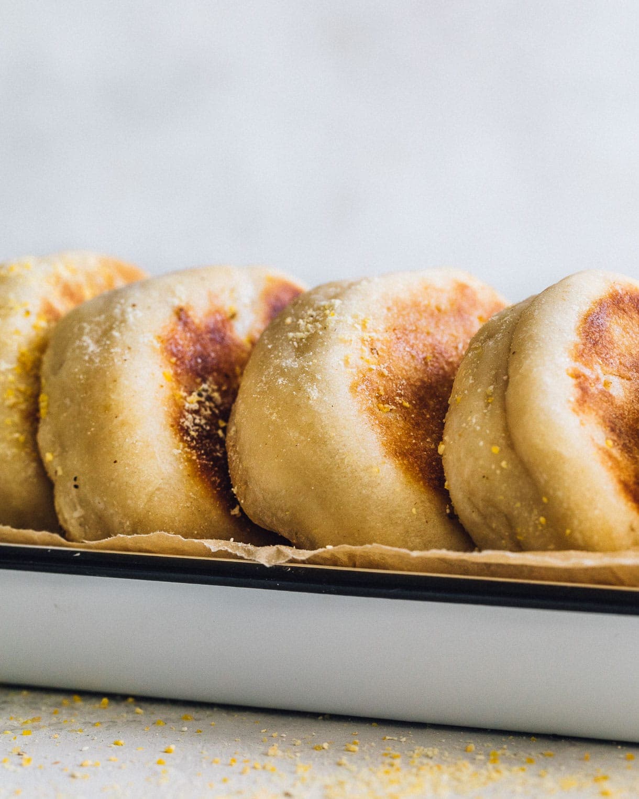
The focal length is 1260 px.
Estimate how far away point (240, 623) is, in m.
0.328
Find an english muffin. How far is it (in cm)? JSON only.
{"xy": [356, 412], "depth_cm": 34.8}
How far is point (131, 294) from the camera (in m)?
0.391
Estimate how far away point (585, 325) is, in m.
0.340
